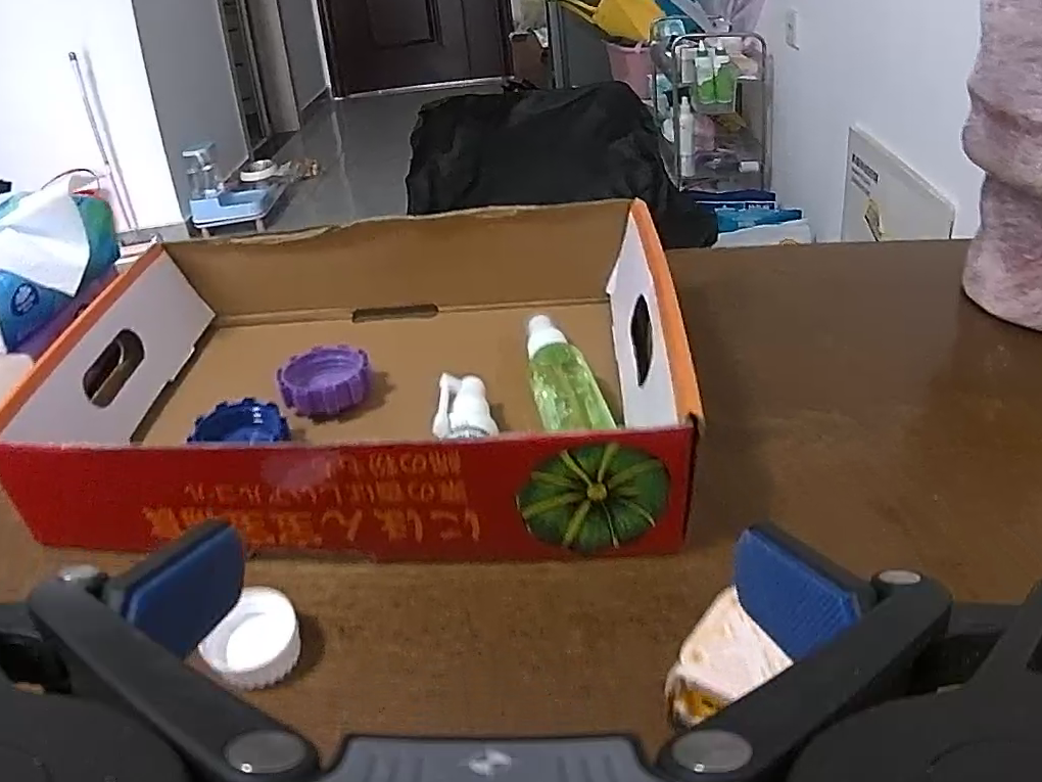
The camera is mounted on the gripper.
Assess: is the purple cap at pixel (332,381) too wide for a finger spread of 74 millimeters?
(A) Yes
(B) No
(B)
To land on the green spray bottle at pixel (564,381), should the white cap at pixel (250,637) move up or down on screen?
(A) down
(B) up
(B)
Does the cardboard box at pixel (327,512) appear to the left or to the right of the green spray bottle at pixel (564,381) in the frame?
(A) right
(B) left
(B)
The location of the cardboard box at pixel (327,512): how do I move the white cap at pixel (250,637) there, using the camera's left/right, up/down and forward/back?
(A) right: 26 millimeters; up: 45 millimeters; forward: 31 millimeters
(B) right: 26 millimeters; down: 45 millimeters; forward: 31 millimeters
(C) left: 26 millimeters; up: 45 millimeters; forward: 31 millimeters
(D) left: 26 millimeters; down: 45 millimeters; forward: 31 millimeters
(A)
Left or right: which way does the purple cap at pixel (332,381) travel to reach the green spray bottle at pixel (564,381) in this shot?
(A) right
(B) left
(A)
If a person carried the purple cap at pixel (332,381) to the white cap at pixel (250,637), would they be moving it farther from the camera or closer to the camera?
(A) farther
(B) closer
(B)
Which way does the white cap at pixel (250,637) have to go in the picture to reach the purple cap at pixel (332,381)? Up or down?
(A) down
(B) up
(B)
